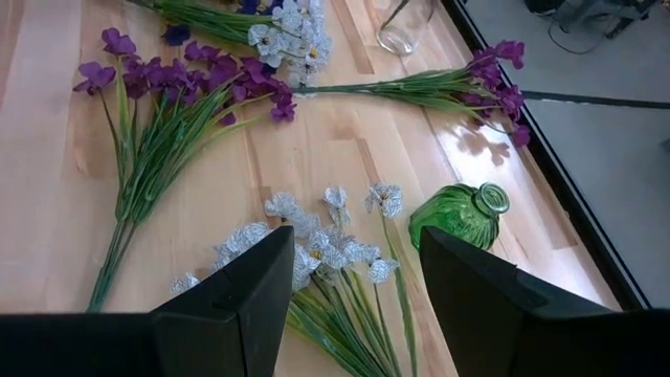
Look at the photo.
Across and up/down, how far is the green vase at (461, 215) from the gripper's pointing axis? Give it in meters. Move 0.093 meters right and 0.063 meters down.
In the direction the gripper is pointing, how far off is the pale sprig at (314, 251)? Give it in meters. Approx. 0.105 meters.
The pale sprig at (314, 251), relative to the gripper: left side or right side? Left, no doubt.
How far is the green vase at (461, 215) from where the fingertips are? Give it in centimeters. Estimated at 18.9 centimeters.
